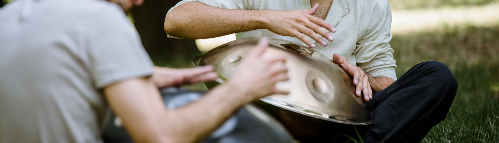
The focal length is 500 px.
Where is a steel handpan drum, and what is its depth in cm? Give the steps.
Pixel: (302, 85)
Edge pixels: (213, 49), (366, 109)
Apparent size = sqrt((366 - 213)^2 + (109 - 49)^2) = 164 px
Actual size ≈ 48.0 cm
Distance from the camera = focal length * actual size / apparent size = 500 * 48.0 / 164 = 146.3 cm
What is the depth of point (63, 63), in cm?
95.7
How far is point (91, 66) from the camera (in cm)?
96.3
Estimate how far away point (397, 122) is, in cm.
156.1
